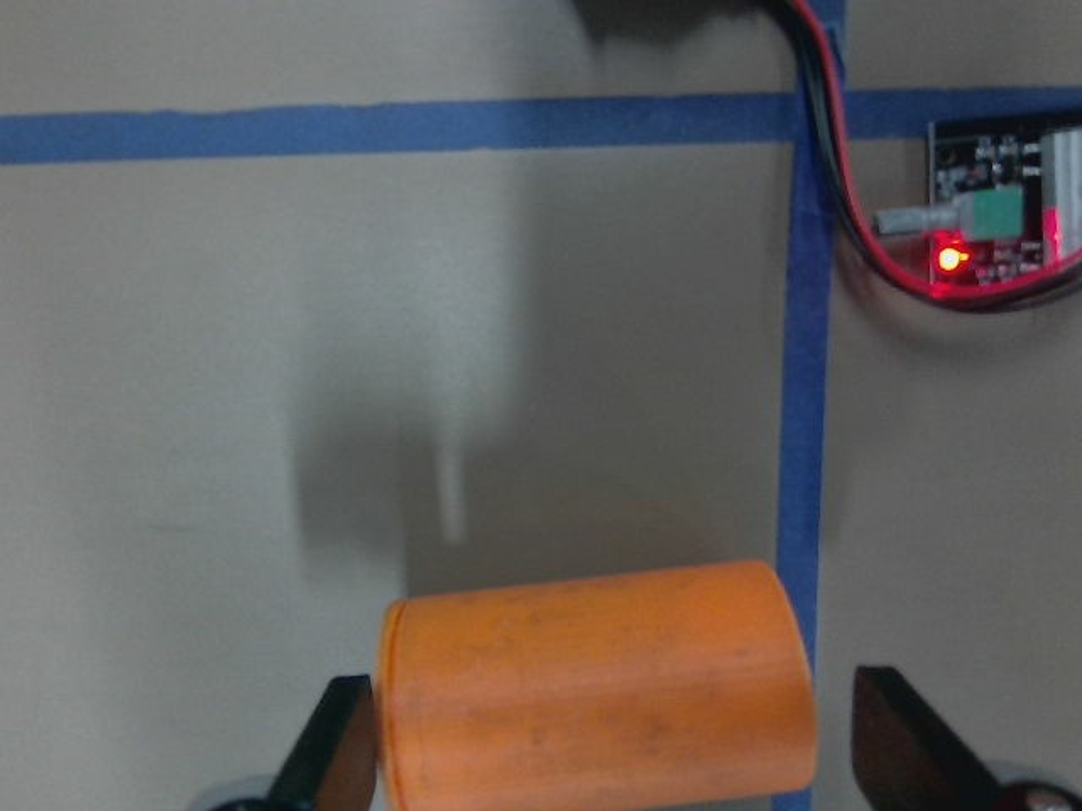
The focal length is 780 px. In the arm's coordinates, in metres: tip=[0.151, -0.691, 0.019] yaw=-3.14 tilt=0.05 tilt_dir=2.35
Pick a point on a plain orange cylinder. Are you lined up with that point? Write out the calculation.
Plain orange cylinder: at (655, 688)
Spot straight below the gripper: (606, 689)
Gap right in the image ~ 0.007 m
Gap up in the image ~ 0.009 m
Image right, in the arm's axes = (cos(yaw), sin(yaw)) = (cos(-3.14), sin(-3.14)) = (-1.000, -0.002)
Image up, in the arm's axes = (-sin(yaw), cos(yaw)) = (0.002, -1.000)
Move = gap right * image right + gap up * image up = 0.007 * (-1.000, -0.002) + 0.009 * (0.002, -1.000) = (-0.007, -0.009) m
Goal = tip + move = (0.151, -0.691) + (-0.007, -0.009) = (0.144, -0.700) m
Distance to move = sqrt((-0.007)**2 + (-0.009)**2) = 0.011 m
Lined up (within 0.02 m)? 0.011 < 0.02, so yes
